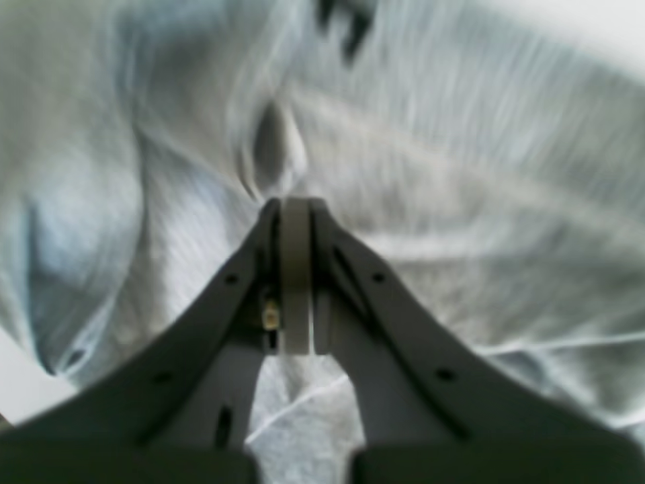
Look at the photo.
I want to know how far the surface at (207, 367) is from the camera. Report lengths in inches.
about 2.3 in

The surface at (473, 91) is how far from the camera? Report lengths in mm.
about 146 mm

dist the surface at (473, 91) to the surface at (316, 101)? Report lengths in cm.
about 6.2 cm

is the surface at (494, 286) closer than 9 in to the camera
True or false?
true

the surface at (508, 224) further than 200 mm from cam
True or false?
false

